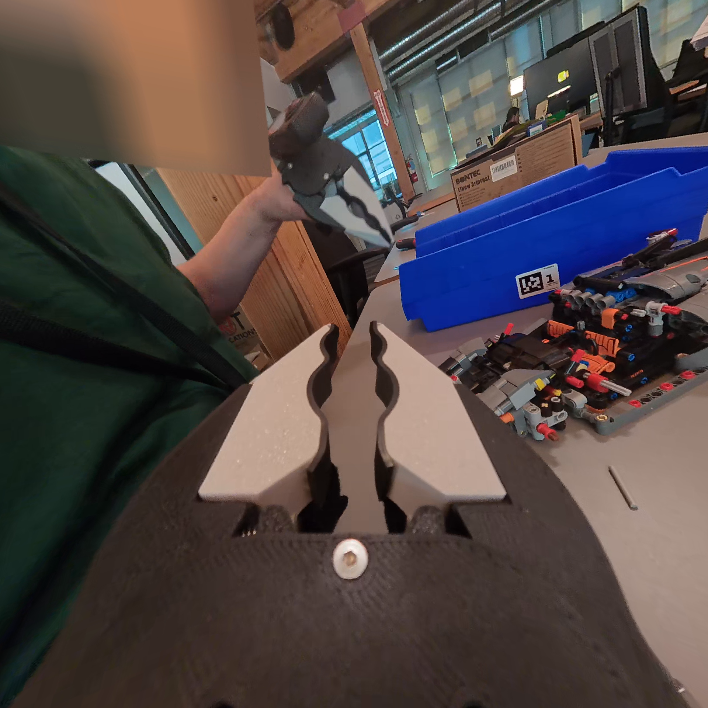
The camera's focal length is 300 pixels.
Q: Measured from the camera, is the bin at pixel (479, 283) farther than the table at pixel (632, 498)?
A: yes
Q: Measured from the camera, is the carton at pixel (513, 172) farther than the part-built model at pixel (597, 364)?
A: yes
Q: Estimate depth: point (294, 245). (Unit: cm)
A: 67.9 cm
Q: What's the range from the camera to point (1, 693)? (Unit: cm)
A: 14.2 cm
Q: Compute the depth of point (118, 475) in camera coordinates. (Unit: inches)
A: 7.8 in
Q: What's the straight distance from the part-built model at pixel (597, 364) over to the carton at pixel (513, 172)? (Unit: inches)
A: 29.8 in
